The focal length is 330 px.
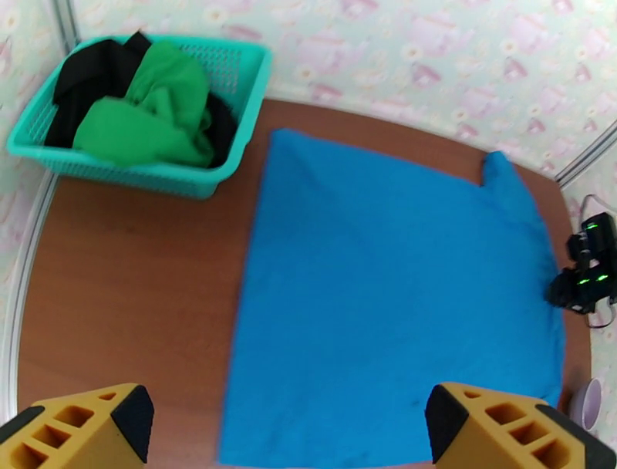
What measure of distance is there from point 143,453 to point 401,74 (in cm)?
59.0

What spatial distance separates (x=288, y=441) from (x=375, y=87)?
0.56 metres

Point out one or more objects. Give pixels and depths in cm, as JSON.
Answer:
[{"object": "green cloth", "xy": [155, 116], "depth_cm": 31.4}]

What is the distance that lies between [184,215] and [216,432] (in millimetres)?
270

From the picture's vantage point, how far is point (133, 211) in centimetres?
39.2

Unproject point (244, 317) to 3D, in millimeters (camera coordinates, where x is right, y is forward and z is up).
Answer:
(-57, 368, -85)

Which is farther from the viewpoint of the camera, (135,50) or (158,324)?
(135,50)

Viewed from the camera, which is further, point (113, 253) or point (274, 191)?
point (274, 191)

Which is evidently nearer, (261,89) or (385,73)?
(261,89)

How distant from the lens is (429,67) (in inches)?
18.08

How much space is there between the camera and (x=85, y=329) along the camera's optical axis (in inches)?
12.69

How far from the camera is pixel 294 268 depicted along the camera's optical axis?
40.2cm

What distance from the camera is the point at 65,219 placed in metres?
0.37

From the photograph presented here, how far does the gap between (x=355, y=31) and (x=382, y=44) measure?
0.167ft

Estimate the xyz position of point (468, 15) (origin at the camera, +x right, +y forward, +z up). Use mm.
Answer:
(271, 343, 354)

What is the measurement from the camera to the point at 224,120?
0.41m

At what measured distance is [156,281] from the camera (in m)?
0.36

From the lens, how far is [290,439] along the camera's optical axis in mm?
320
